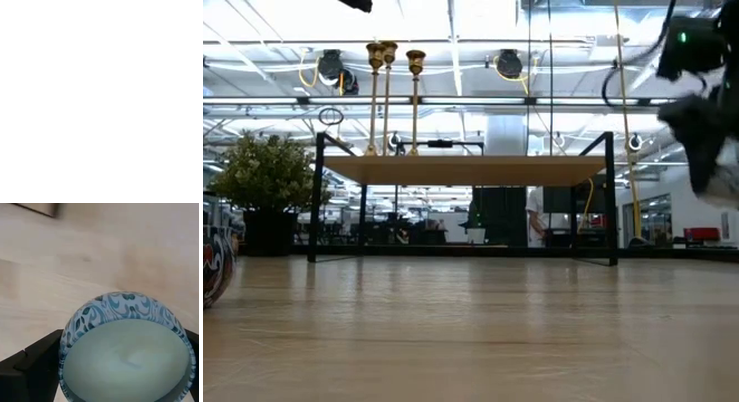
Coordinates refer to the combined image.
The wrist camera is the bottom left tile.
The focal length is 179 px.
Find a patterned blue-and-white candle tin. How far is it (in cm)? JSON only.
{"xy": [126, 352], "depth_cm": 7.6}
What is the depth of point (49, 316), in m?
0.212
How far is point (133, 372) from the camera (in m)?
0.079
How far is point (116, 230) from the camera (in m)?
0.164
